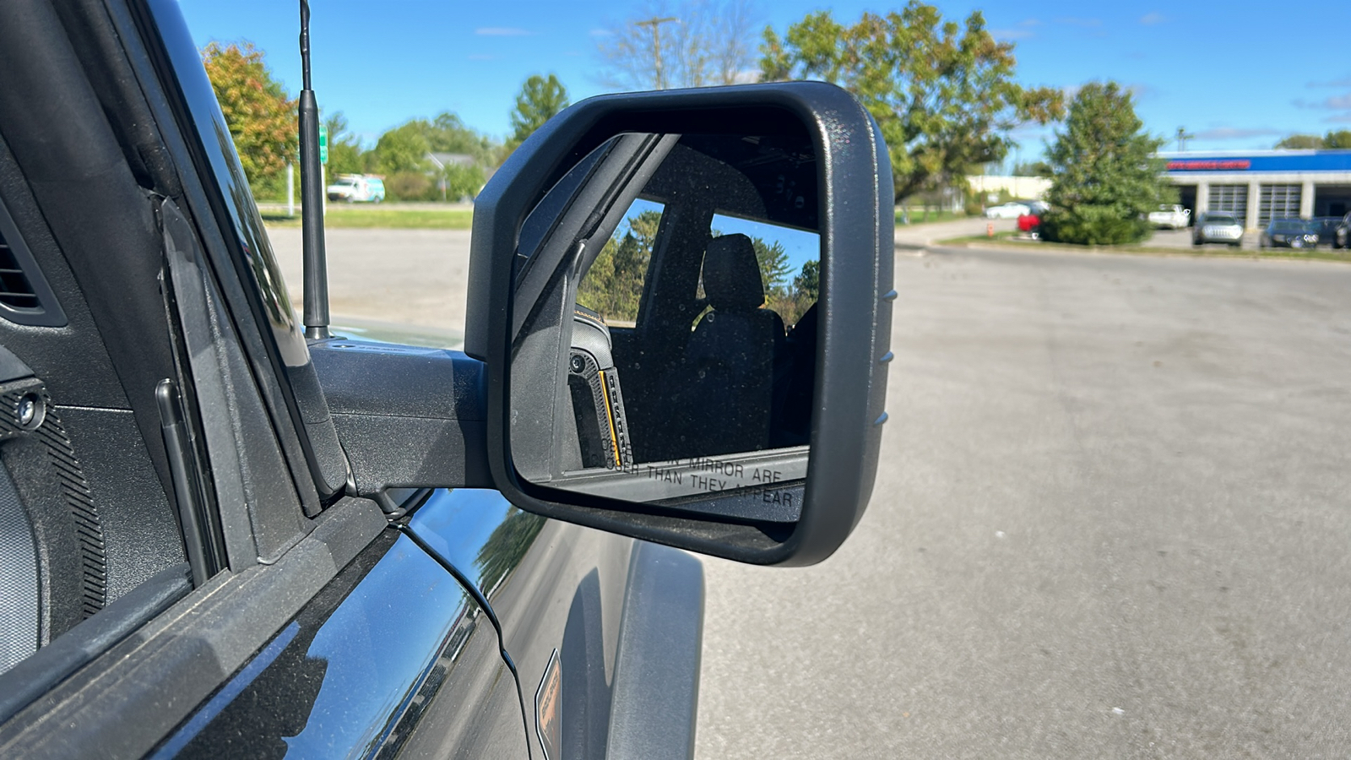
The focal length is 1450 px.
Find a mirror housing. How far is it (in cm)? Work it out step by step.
Pixel: (838, 310)
Edge pixels: (655, 95), (789, 561)
Apparent size = √((789 − 655)² + (561 − 95)²) = 485 px
Actual size ≈ 24.8 cm
Distance = focal length × actual size ÷ apparent size = 1450 × 24.8 ÷ 485 = 74.1 cm
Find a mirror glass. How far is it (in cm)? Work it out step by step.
Pixel: (672, 323)
Edge pixels: (645, 502), (702, 134)
Apparent size = √((702 − 645)² + (502 − 134)²) = 372 px
Actual size ≈ 21.0 cm
Distance = focal length × actual size ÷ apparent size = 1450 × 21.0 ÷ 372 = 81.9 cm
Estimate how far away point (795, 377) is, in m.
0.773
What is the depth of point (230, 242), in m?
0.723
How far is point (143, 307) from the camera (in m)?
0.724
